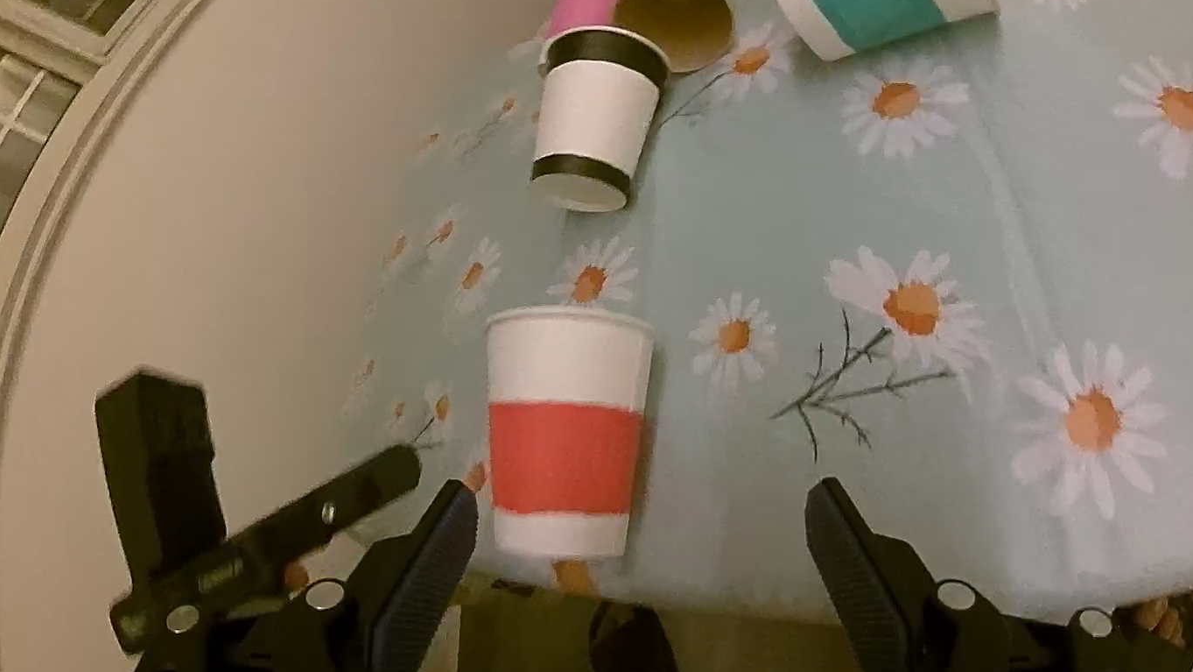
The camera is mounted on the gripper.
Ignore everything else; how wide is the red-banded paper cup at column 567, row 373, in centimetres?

5.9 cm

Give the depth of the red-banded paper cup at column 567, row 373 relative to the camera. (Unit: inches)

7.5 in

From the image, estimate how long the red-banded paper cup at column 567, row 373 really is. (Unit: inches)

3.6 in

